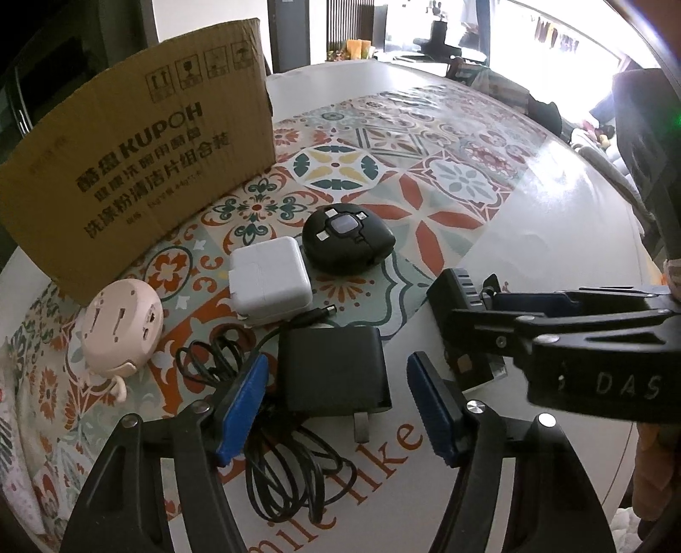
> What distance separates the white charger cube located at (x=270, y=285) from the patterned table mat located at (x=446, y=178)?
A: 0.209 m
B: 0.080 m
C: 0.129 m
A
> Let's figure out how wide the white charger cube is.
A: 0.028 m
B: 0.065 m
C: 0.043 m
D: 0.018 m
C
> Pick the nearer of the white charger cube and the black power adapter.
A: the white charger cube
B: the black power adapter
B
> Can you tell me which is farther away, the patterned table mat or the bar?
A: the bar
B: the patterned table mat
B
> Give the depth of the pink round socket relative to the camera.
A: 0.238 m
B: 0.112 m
B
